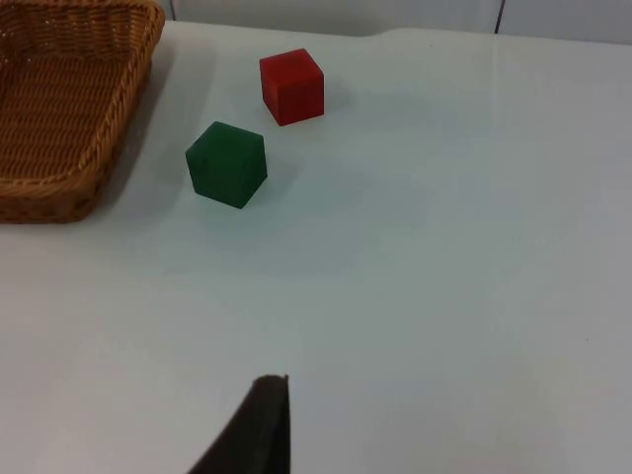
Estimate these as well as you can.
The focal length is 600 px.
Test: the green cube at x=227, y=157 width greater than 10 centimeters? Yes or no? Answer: no
